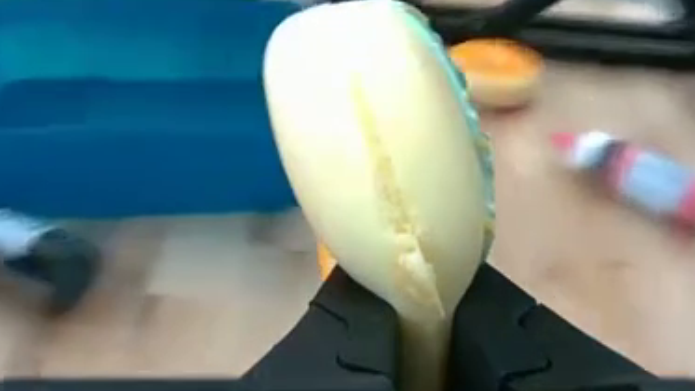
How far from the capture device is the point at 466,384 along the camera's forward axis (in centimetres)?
7.3

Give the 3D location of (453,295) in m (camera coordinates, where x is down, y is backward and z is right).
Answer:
(0.013, -0.078, 0.014)

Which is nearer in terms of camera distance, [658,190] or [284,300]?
[284,300]

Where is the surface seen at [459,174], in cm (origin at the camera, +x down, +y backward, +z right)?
(-0.3, -8.6, 1.6)

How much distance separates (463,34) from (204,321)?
0.372 m

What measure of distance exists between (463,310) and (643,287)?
32.2cm

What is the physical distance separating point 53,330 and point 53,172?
86 mm

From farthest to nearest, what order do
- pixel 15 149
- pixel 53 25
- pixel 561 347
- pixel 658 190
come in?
1. pixel 53 25
2. pixel 658 190
3. pixel 15 149
4. pixel 561 347

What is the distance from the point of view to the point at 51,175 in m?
0.335

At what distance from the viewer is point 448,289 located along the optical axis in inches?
3.10

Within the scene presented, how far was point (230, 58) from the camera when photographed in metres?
0.497

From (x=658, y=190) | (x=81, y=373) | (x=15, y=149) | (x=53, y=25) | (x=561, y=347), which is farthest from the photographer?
(x=53, y=25)

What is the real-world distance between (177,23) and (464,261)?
0.450m

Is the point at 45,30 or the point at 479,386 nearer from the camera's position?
the point at 479,386

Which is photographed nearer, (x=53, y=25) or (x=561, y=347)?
(x=561, y=347)

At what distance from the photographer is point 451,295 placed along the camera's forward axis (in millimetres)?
78

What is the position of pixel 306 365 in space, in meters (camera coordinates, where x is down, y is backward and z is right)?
(0.017, -0.062, -0.004)

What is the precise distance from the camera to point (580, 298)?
13.57 inches

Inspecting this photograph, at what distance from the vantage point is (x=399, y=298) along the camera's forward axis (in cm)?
7.7

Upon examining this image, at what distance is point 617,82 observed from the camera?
543 millimetres

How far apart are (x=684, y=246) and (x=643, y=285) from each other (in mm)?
53

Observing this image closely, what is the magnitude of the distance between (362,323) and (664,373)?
11.64 inches

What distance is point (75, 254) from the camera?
30.6cm
